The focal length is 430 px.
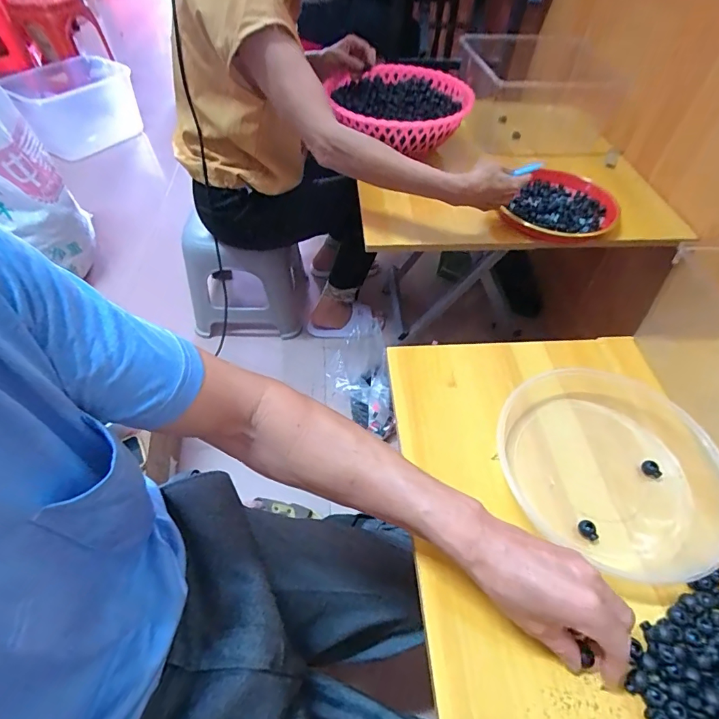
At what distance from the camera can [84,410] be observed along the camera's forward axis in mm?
284

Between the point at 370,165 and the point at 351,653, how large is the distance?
0.68 metres

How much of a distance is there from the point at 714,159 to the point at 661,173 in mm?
98

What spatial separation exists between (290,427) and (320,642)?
1.043 feet

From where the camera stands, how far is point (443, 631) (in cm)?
37.9

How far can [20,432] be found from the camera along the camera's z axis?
0.25m

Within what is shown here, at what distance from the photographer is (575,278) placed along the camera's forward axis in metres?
1.07

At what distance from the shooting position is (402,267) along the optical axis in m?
1.39

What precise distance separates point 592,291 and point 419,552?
0.92 meters

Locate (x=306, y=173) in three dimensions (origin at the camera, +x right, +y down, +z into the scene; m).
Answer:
(-0.125, -0.443, 1.014)

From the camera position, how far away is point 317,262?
1.43 metres

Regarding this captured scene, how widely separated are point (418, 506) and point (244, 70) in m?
0.76

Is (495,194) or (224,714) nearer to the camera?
(224,714)

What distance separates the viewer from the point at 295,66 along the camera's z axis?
2.079 ft

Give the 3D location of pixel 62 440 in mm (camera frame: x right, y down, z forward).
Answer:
(-191, 52, 274)

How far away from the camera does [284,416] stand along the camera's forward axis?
0.37 meters

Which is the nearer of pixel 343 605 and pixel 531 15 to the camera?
pixel 343 605

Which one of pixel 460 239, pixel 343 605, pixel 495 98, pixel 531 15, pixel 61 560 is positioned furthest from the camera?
pixel 531 15

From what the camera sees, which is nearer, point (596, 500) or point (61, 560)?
point (61, 560)

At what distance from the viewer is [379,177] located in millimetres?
667

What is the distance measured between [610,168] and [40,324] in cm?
109.4

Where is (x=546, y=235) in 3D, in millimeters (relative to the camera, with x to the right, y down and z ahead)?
(321, -213, 732)

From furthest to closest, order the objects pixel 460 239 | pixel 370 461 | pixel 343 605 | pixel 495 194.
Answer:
pixel 460 239
pixel 495 194
pixel 343 605
pixel 370 461
